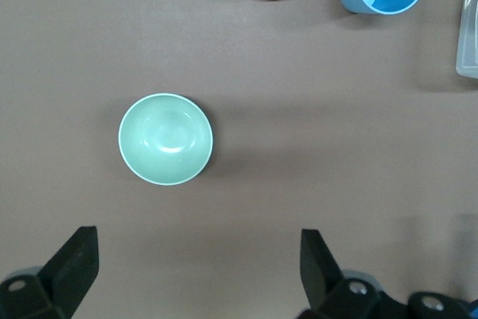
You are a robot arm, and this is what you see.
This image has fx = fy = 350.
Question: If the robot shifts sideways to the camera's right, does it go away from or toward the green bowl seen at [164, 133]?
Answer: away from

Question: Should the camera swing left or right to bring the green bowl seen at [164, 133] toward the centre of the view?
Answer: left

